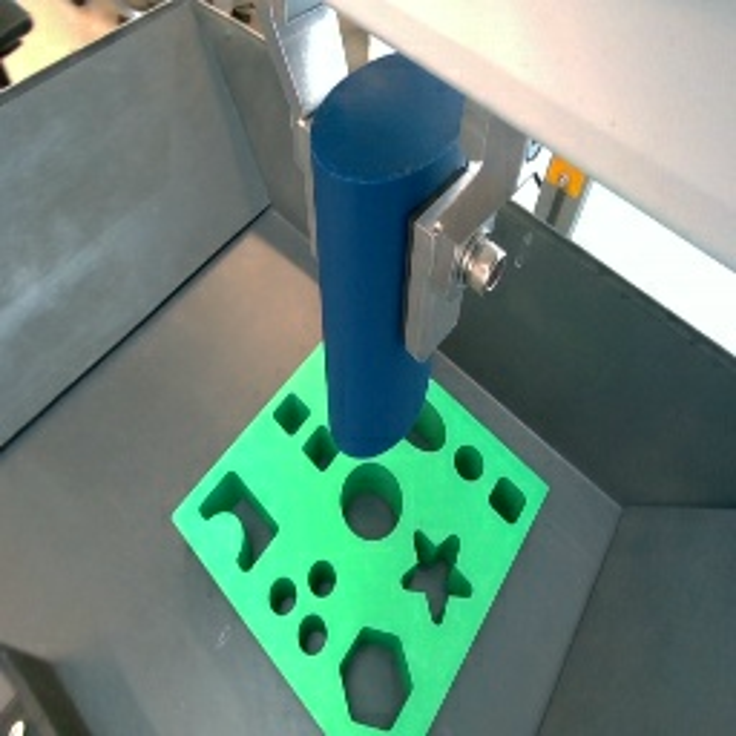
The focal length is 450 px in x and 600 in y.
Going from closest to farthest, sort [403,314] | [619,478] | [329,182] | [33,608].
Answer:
1. [329,182]
2. [403,314]
3. [33,608]
4. [619,478]

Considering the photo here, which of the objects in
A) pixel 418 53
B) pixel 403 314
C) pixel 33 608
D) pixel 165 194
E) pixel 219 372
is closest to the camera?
pixel 418 53

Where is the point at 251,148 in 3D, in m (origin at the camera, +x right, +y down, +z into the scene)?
(-0.141, -0.216, 0.584)

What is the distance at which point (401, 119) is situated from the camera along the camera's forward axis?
11.6cm

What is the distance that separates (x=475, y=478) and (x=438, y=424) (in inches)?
2.00

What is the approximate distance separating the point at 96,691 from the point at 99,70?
0.465m

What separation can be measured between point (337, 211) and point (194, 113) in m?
0.513

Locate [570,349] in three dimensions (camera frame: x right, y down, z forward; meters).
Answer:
(0.195, -0.013, 0.413)

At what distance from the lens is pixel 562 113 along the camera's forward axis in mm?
66

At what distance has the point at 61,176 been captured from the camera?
1.533 feet

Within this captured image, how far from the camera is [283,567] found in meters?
0.355

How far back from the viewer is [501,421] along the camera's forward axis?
47.4 cm

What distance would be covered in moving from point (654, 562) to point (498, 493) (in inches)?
5.23

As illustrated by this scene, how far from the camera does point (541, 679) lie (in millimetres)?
371

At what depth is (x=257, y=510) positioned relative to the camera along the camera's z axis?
15.94 inches

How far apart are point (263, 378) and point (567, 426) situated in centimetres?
31.7

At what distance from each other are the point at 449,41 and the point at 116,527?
44.5cm

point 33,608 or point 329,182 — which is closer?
point 329,182

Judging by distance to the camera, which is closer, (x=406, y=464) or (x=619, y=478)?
(x=406, y=464)

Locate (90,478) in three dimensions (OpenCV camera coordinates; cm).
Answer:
(-26.3, 8.1, 43.4)

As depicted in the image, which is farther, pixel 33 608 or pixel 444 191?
pixel 33 608

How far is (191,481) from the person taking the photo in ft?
1.431

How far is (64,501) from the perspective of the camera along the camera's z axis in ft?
1.390
